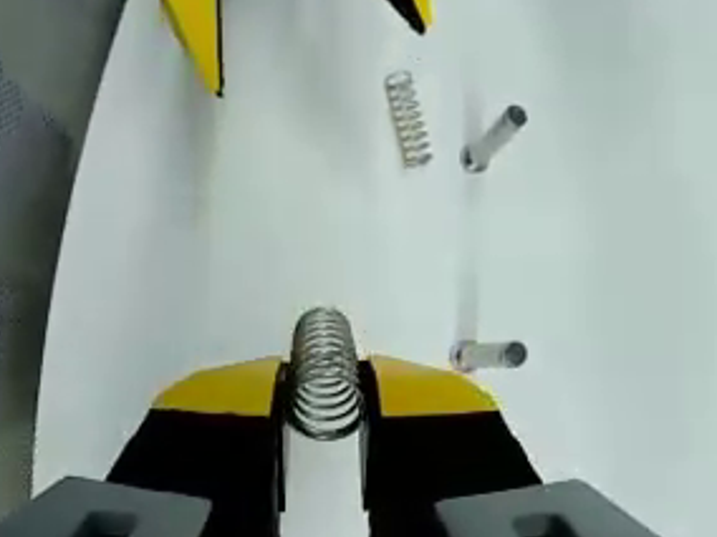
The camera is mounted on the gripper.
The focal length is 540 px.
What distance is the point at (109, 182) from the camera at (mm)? 253 millimeters
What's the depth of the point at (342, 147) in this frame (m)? 0.276 meters
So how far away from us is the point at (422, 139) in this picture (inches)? 11.1 inches
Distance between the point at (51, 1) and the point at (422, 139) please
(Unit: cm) 23.4 centimeters
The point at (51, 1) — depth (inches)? 9.8 inches
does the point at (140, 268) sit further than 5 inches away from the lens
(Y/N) Y
